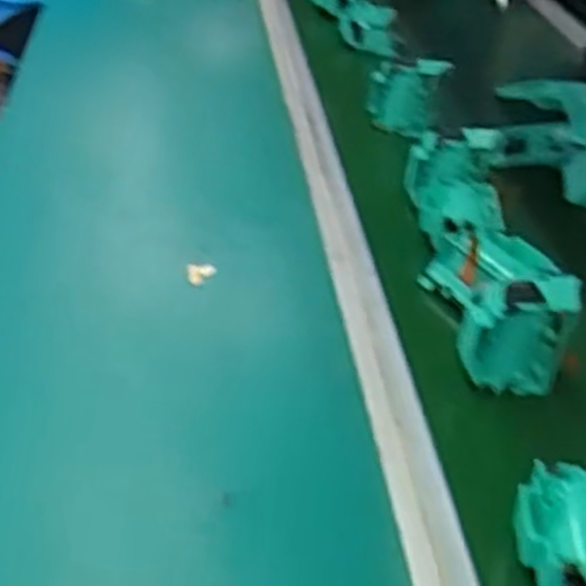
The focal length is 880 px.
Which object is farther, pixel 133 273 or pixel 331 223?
pixel 331 223

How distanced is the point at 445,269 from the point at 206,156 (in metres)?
0.29

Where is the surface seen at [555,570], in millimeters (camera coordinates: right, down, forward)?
(134, 142, 460)

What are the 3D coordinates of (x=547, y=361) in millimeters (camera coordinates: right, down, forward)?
(174, 46, 613)

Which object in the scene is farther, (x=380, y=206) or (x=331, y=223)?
(x=380, y=206)

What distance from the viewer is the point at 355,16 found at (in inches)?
47.24

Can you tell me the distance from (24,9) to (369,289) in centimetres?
128.0

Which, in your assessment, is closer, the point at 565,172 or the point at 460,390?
the point at 460,390

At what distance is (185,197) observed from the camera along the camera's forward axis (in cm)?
77.8

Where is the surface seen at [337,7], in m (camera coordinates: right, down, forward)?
(0.064, -0.411, 1.268)

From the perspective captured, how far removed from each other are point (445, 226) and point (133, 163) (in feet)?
1.10

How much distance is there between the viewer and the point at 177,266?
2.268 feet

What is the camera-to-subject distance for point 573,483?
0.50m

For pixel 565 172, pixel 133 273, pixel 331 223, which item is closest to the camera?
pixel 133 273

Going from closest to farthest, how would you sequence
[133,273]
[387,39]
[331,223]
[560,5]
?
1. [133,273]
2. [331,223]
3. [387,39]
4. [560,5]

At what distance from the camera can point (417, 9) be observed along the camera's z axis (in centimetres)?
148.0

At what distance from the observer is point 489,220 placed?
2.523ft

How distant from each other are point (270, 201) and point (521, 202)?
0.23 metres

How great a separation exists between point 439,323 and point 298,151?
28.1 centimetres

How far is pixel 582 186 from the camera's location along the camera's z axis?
2.718ft

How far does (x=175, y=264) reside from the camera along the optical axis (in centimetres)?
69.4

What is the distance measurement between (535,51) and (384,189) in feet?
2.02

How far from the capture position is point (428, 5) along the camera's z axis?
1.48 metres
